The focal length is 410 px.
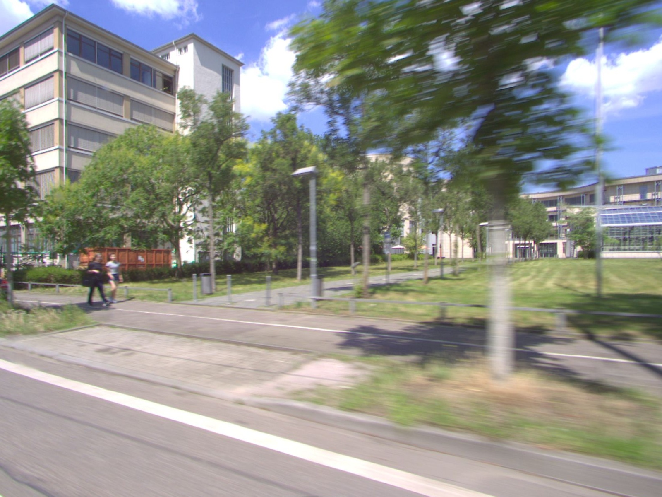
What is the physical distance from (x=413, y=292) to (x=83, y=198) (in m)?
15.8

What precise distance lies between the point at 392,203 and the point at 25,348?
1078 inches

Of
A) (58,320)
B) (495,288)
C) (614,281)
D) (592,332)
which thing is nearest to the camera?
(495,288)

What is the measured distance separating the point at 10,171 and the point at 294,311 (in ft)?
24.1

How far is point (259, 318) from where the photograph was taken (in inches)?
380

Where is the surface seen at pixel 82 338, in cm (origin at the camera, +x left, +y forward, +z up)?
(496, 780, -172)

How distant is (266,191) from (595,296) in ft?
49.7

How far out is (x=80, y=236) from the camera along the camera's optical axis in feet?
75.5

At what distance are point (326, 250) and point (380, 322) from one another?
24935mm

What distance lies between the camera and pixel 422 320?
884 centimetres

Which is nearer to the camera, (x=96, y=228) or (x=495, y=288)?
(x=495, y=288)

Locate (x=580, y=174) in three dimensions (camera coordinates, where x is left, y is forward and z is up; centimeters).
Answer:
(-235, 398, 67)

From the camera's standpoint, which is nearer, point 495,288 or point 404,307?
point 495,288

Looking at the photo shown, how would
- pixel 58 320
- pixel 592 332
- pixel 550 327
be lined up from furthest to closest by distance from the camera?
pixel 58 320 → pixel 550 327 → pixel 592 332

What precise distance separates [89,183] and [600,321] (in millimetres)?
19718

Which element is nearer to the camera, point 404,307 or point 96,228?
point 404,307

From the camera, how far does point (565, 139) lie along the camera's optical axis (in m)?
4.78

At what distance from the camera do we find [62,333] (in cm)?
829

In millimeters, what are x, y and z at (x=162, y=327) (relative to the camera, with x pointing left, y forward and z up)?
(3714, 8728, -1664)

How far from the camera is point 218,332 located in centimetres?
801

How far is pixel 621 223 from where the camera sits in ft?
168

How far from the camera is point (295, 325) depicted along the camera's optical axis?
8.65m

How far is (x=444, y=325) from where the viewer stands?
846 cm
